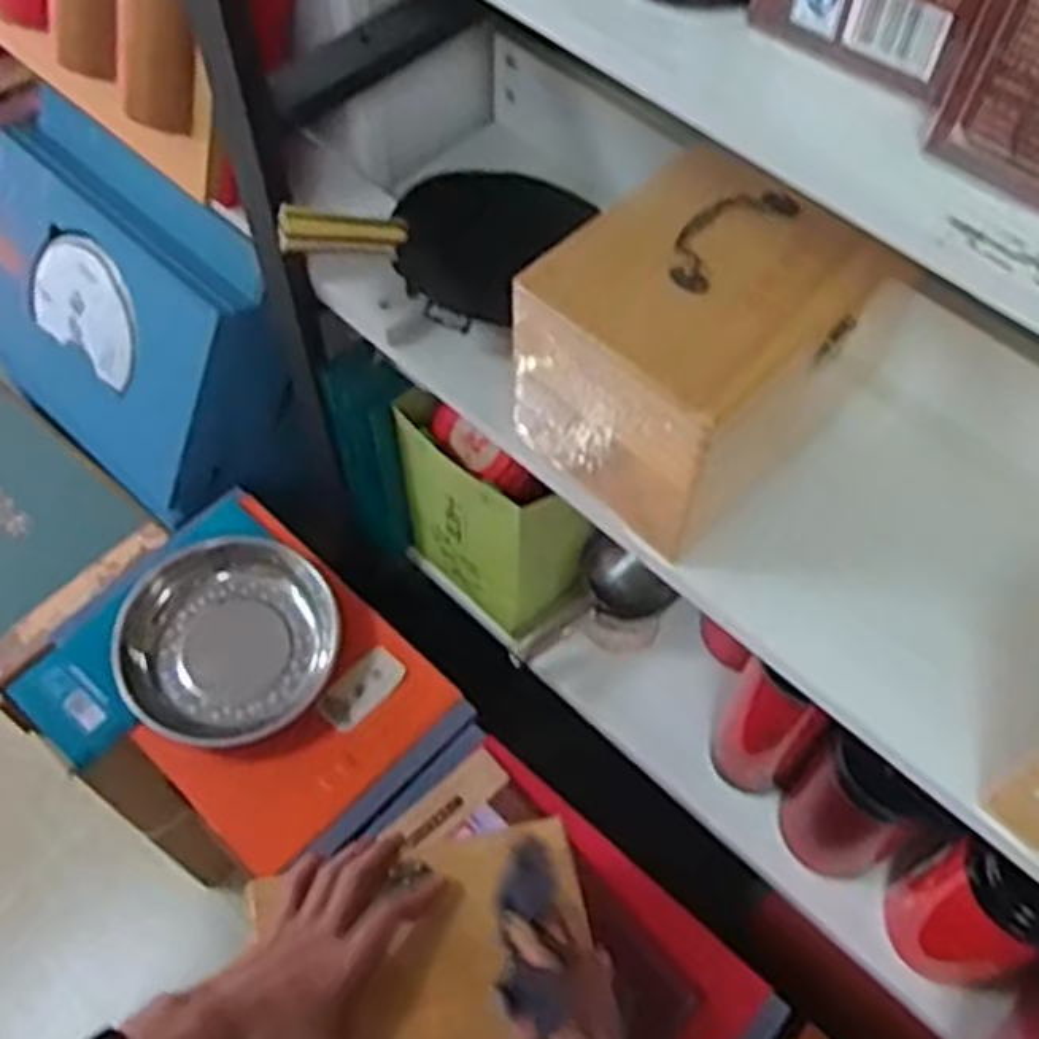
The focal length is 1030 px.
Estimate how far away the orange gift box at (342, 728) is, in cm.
95.5
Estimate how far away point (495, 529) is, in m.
0.866
